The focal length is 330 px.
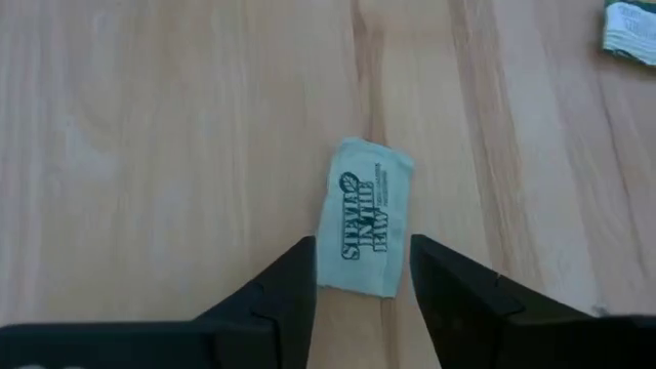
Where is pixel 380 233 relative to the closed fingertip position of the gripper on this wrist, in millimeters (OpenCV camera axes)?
(9, -2, 17)

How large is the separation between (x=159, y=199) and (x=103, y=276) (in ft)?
0.103

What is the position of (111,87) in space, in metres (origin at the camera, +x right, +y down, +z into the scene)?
(-0.086, -0.039, 0.128)

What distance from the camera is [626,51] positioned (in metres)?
0.157

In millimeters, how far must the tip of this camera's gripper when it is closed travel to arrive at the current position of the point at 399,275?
26

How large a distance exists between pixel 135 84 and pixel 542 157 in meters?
0.174

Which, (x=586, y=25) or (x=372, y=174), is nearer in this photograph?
(x=372, y=174)

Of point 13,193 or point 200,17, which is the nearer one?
point 13,193

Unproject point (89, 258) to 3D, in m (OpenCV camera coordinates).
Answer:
(-0.083, 0.025, 0.114)

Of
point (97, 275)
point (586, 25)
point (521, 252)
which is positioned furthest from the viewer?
point (586, 25)

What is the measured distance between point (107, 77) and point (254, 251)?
90mm

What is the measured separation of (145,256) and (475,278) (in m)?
0.107

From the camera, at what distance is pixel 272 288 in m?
0.070

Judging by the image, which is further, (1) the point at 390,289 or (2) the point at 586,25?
(2) the point at 586,25

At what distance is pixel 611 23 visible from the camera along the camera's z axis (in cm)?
15.8

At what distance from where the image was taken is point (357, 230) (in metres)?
0.125

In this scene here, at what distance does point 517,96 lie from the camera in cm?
15.2

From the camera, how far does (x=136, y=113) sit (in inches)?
5.02

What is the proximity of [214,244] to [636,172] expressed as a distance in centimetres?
18.7

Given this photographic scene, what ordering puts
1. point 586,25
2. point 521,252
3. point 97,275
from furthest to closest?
point 586,25
point 521,252
point 97,275

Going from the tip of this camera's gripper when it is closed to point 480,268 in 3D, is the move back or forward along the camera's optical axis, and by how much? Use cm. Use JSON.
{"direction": "back", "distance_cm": 3.0}

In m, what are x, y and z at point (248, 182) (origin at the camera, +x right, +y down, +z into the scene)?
(-0.031, -0.002, 0.127)

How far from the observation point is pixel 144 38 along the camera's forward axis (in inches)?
5.31

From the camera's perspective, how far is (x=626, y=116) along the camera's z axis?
0.517 ft

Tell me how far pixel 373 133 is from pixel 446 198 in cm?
4.0

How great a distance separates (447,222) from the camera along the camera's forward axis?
0.133 metres

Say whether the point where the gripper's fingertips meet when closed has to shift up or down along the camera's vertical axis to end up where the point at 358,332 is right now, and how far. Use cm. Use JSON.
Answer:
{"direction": "down", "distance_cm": 3.3}
